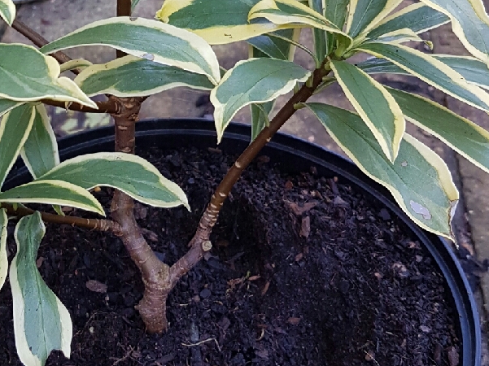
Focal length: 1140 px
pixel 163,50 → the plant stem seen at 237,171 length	0.116 meters
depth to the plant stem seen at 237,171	0.551 meters
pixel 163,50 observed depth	0.459 meters
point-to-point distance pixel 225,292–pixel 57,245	0.099 meters
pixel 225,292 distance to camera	0.631 meters
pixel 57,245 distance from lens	0.651 meters
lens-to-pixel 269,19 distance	0.477 meters
